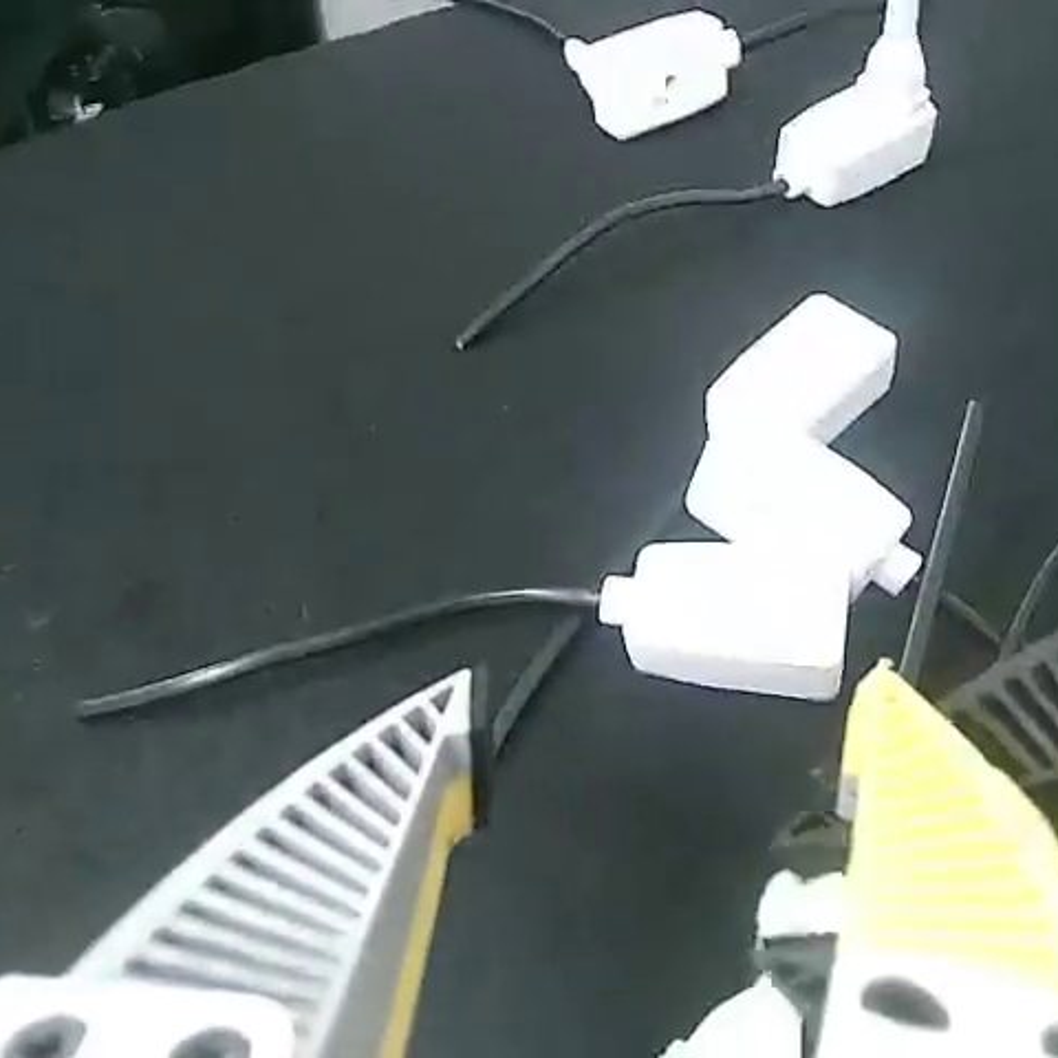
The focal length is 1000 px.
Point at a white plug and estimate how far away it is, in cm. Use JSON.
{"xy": [660, 71], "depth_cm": 34.5}
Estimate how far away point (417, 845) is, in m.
0.099
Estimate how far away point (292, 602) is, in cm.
25.0
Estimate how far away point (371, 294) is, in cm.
31.0
